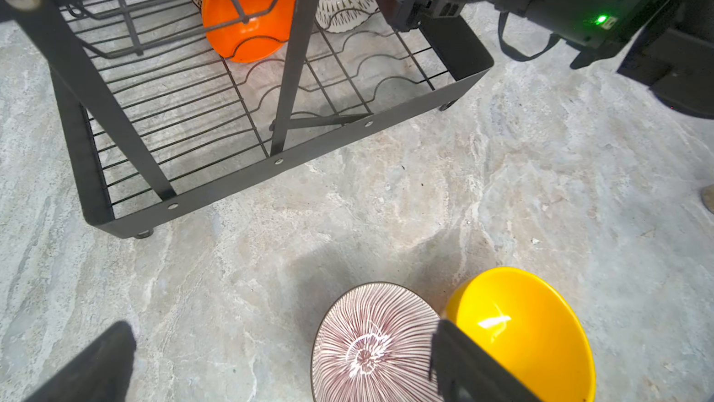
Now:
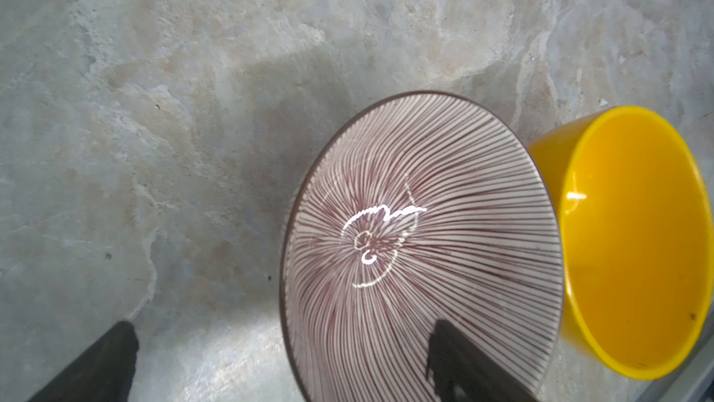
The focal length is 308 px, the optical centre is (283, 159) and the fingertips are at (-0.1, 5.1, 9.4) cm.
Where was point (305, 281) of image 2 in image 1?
[329, 383]
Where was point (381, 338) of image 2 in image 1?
out of view
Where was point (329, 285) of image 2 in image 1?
[345, 384]
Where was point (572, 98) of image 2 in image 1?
[507, 243]
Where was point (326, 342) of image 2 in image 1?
out of view
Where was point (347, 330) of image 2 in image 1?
out of view
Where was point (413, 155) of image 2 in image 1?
[380, 306]
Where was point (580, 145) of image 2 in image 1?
[464, 296]
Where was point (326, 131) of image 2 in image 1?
[337, 291]
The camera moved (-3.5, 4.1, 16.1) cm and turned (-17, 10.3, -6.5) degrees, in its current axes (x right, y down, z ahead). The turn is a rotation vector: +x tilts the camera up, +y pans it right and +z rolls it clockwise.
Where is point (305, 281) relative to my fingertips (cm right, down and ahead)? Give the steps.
Match in image 1: (329, 383)
Lens distortion: small, but non-square pixels can throw off triangulation
Estimated depth ≈ 12.6 cm
Right of the camera ≈ 0.9 cm
Down from the camera ≈ 4.7 cm
Offset = (right, down, depth) - fingertips = (0.9, 4.7, 12.6) - (-0.1, 5.1, 9.4) = (1.0, -0.4, 3.2) cm
Between the fingers? no
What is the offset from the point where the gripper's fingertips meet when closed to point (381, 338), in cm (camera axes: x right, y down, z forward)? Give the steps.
Match in image 1: out of view, so can't triangulate
Estimated depth ≈ 13.6 cm
Right of the camera ≈ 4.3 cm
Down from the camera ≈ 7.4 cm
Offset = (right, down, depth) - fingertips = (4.3, 7.4, 13.6) - (-0.1, 5.1, 9.4) = (4.4, 2.3, 4.2) cm
Between the fingers? no
